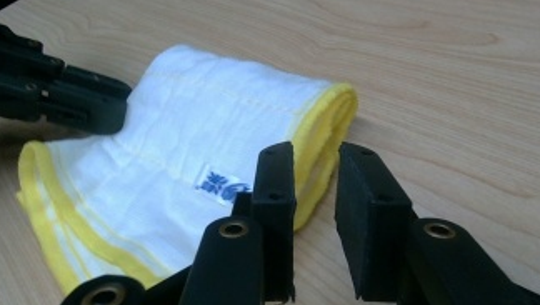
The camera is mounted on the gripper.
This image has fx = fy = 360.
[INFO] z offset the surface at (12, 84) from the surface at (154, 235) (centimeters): 4.0
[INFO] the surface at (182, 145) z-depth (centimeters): 17.8
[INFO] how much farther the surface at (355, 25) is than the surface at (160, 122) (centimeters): 5.2
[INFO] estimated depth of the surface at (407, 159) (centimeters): 16.6
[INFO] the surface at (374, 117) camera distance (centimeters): 18.7
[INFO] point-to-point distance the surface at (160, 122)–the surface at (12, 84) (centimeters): 7.7
